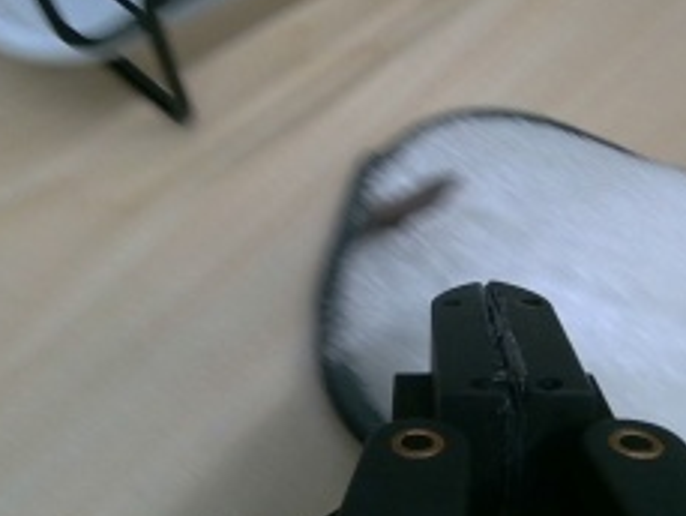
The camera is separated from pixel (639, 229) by 155 mm.
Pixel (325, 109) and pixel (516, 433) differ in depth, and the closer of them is pixel (516, 433).
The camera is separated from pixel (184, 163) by 168 mm.
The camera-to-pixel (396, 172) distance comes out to 167 mm.
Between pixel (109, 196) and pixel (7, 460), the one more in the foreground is pixel (7, 460).
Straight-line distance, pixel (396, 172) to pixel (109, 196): 70 mm.
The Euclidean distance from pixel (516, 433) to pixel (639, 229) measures 99 mm.
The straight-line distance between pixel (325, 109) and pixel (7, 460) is 109 mm.
